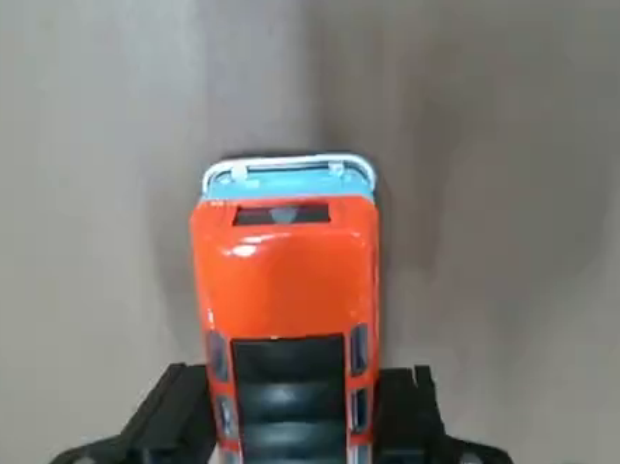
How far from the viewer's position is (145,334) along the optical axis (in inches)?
7.54

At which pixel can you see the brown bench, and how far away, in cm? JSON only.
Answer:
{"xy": [553, 84], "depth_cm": 15.3}

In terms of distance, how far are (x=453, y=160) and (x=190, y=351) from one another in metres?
0.111

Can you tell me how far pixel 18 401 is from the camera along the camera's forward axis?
8.07 inches

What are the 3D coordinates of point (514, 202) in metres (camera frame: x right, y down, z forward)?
(0.064, -0.009, 0.168)

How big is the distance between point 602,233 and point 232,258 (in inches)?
4.78

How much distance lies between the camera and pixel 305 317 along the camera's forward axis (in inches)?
4.99

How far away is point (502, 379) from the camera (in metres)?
0.193

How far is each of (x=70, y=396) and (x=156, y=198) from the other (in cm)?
8.7

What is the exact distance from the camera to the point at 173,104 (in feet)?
0.526

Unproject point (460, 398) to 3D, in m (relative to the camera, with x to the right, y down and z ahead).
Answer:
(0.055, 0.061, 0.197)

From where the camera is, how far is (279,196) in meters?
0.136

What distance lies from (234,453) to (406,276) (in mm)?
77

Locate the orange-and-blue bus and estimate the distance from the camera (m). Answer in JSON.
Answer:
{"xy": [288, 323], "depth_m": 0.127}

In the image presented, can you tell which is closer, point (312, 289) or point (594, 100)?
point (312, 289)

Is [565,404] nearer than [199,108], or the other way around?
[199,108]

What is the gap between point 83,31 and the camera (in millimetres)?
153

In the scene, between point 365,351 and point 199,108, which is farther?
point 199,108

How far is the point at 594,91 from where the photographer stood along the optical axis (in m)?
0.154
